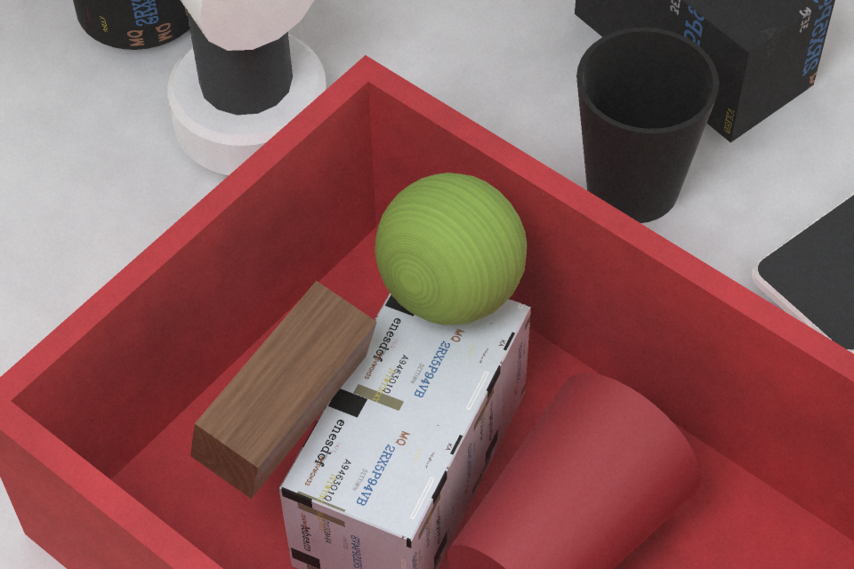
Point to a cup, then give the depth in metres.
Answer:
(648, 98), 0.942 metres

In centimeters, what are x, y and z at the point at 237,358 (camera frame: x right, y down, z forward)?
(-9.7, 3.8, 89.5)

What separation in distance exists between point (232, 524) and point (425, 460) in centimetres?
12.3

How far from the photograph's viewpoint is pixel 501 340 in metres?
0.81

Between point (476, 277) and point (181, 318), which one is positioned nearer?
point (476, 277)

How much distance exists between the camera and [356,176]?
0.89m

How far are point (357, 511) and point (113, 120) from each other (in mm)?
340

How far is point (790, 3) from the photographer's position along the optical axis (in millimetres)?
938

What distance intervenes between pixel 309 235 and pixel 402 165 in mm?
59

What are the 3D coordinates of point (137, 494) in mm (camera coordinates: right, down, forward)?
(-141, 103, 850)

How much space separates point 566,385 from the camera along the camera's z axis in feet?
2.67

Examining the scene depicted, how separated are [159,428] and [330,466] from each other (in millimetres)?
134

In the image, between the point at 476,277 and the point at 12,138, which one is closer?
the point at 476,277

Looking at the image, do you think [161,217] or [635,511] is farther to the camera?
[161,217]

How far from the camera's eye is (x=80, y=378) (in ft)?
2.56

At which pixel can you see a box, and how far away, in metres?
[406, 442], 0.776 metres

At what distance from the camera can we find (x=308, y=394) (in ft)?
2.46

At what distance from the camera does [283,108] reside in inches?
37.46

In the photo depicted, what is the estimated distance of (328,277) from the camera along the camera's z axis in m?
0.93
